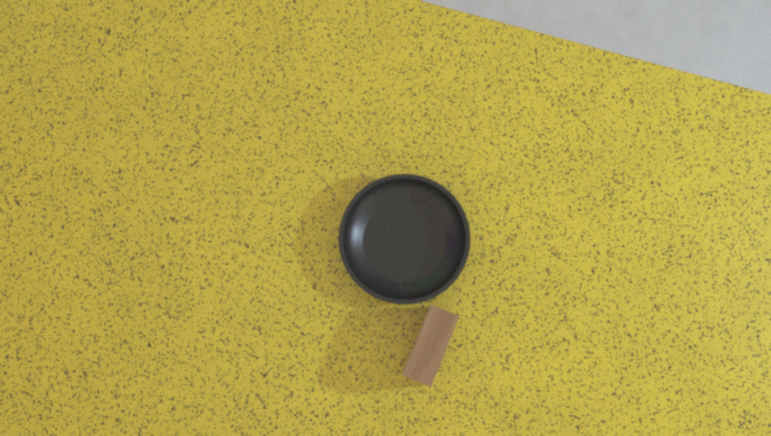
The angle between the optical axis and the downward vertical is 9°.
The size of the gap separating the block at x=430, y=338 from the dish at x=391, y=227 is 6 millimeters.
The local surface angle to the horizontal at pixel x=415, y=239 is 0°.
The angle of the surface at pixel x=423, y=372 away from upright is 90°.
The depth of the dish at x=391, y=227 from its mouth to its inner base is 23 millimeters.
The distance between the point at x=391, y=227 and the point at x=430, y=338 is 135 millimeters.
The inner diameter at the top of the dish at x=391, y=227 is 131 millimeters.
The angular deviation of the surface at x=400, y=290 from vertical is 55°.
